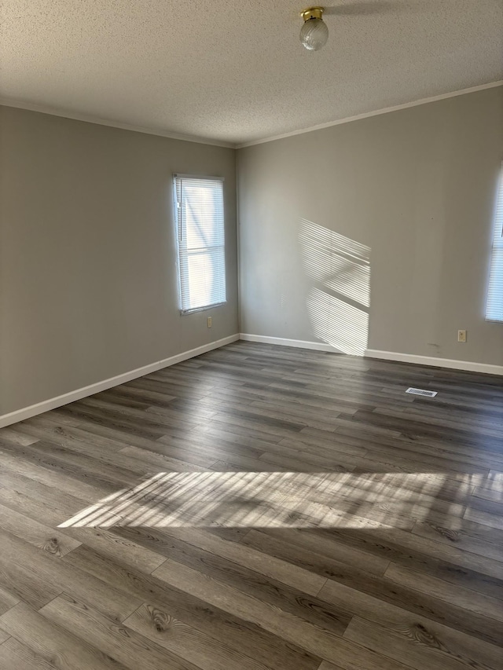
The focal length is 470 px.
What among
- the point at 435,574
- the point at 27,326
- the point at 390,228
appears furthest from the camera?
the point at 390,228

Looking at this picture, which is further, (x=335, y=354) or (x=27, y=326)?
(x=335, y=354)

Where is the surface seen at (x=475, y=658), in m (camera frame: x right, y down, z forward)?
(0.77, 1.11, 1.60)

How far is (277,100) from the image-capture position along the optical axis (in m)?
3.86

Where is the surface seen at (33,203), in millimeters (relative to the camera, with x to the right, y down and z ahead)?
(-1691, -1018, 3619)

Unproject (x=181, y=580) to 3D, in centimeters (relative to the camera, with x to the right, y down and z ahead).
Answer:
(-30, 105, 200)

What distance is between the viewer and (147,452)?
313 centimetres

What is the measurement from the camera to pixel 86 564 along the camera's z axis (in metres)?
2.10

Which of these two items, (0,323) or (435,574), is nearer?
(435,574)

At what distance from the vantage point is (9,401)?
3.62 meters

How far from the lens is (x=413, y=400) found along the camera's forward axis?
12.8 feet

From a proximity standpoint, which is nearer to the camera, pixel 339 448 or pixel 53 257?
pixel 339 448

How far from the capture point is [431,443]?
124 inches

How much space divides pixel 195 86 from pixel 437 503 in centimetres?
315

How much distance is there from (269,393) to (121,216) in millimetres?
2149

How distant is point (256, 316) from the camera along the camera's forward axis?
602 cm

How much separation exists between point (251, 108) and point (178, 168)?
119cm

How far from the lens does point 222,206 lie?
565 cm

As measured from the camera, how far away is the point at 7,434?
3.46 metres

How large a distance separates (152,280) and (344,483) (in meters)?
2.96

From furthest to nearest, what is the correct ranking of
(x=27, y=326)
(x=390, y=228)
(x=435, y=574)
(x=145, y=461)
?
(x=390, y=228)
(x=27, y=326)
(x=145, y=461)
(x=435, y=574)

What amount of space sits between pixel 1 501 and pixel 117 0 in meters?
2.60

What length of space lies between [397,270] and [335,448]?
2412 millimetres
